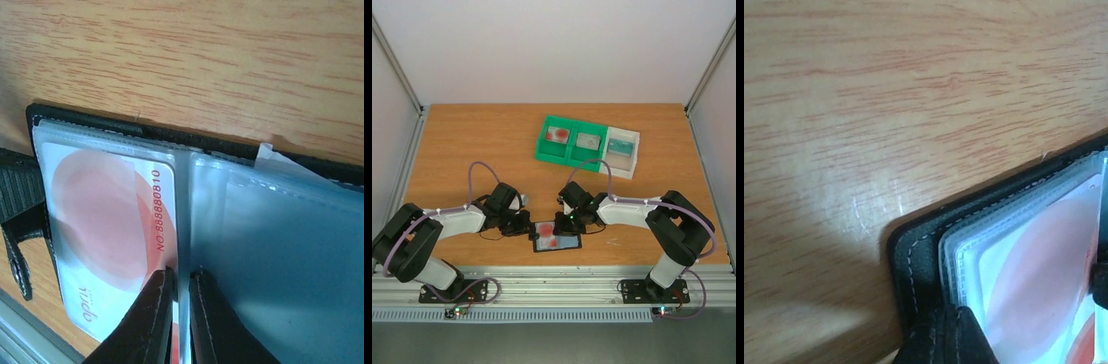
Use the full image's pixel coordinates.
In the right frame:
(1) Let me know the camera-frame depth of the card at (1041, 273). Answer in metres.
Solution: 0.108 m.
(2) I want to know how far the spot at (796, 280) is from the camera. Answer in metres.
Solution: 0.075 m.
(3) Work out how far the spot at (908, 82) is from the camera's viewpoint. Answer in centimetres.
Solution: 7.8 cm.
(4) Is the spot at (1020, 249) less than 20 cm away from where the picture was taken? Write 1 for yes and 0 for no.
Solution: 1
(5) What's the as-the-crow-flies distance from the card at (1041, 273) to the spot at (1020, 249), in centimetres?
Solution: 1.4 cm.
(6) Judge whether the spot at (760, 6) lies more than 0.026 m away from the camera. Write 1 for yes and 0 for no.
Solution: 1
